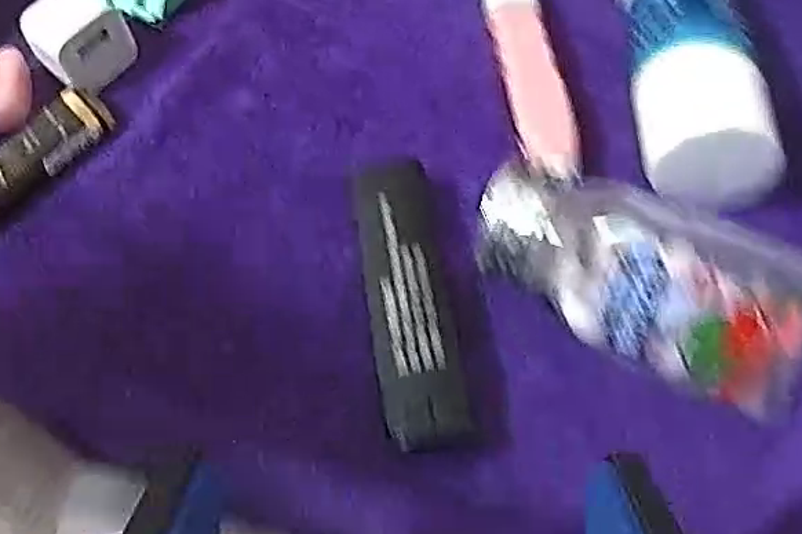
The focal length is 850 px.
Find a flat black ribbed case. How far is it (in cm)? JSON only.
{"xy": [416, 303], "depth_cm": 20.0}
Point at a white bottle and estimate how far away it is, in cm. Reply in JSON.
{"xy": [699, 69], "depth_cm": 20.0}
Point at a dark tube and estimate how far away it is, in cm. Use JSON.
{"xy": [7, 179], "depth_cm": 24.2}
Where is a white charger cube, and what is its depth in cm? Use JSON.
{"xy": [72, 35], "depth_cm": 25.2}
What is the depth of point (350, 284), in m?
0.218
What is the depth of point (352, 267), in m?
0.221
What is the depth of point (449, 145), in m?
0.239
